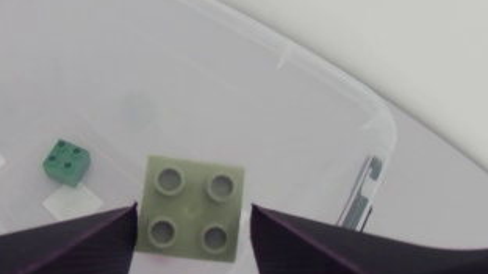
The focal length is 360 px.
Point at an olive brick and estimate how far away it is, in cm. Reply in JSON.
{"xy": [193, 210], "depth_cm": 12.7}
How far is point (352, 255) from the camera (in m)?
0.066
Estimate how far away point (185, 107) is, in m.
0.375
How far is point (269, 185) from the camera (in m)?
0.329
